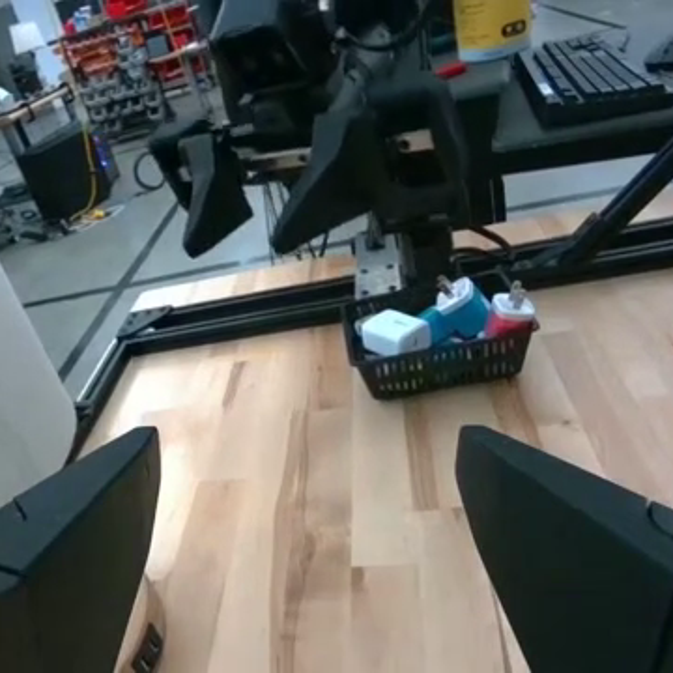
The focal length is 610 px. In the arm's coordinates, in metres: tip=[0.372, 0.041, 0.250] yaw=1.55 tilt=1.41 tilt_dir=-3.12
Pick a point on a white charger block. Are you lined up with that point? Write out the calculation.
White charger block: at (395, 335)
Where the gripper would land if it went straight down: below the image
Gap right in the image ≈ 0.052 m
Gap up in the image ≈ 0.355 m
Image right, in the arm's axes = (cos(yaw), sin(yaw)) = (cos(1.55), sin(1.55)) = (0.021, 1.000)
Image up, in the arm's axes = (-sin(yaw), cos(yaw)) = (-1.000, 0.021)
Move = gap right × image right + gap up × image up = 0.052 × (0.021, 1.000) + 0.355 × (-1.000, 0.021) = (-0.354, 0.059) m
Goal = tip + move = (0.372, 0.041) + (-0.354, 0.059) = (0.018, 0.100) m
Distance to move = √((-0.354)² + 0.059²) = 0.359 m
Lined up (within 0.02 m)? 0.359 ≥ 0.02, so no
